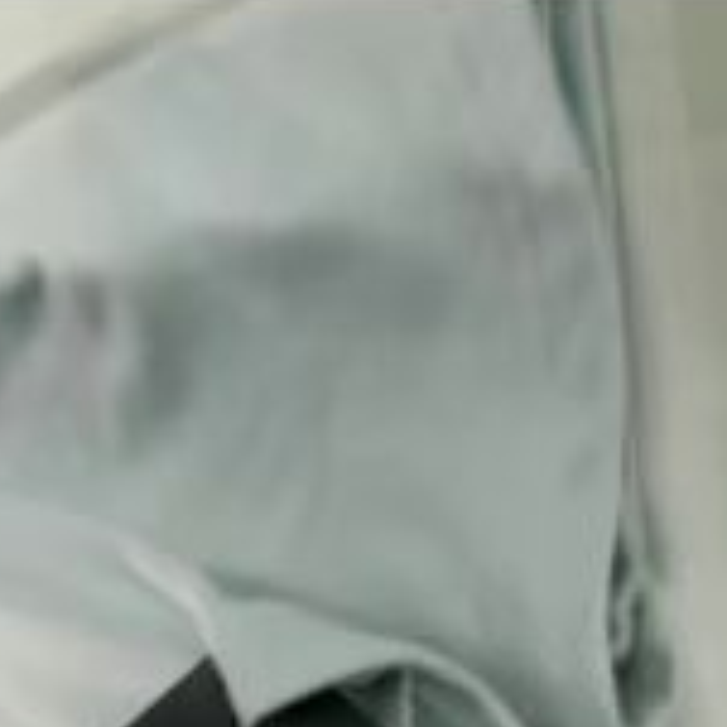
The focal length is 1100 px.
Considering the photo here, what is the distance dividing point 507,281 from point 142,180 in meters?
0.098

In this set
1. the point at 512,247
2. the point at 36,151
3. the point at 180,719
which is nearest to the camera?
the point at 180,719

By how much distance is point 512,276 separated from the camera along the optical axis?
21.4cm

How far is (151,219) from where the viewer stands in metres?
0.262

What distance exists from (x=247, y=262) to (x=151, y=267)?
3.1 cm

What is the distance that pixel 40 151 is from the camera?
0.953ft

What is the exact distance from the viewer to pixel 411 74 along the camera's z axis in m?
0.217

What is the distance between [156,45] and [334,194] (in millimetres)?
64

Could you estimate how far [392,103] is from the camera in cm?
22.0

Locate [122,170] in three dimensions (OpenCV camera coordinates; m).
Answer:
(-0.058, -0.047, 0.268)

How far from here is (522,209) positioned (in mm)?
209

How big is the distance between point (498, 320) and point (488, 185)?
1.00 inches

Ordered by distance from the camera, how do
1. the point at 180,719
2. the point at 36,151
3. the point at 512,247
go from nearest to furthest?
the point at 180,719 < the point at 512,247 < the point at 36,151

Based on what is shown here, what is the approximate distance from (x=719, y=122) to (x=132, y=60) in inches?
5.54

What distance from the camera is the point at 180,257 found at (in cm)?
25.7

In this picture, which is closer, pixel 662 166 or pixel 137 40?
pixel 662 166

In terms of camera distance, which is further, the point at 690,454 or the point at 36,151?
the point at 36,151

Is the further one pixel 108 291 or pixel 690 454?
pixel 108 291

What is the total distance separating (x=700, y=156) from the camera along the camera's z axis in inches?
7.36

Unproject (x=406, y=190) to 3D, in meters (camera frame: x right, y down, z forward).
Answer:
(0.008, -0.034, 0.221)

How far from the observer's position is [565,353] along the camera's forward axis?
210 mm

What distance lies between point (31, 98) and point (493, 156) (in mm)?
144

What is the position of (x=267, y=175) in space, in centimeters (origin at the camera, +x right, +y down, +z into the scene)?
(-2.1, -4.0, 23.9)
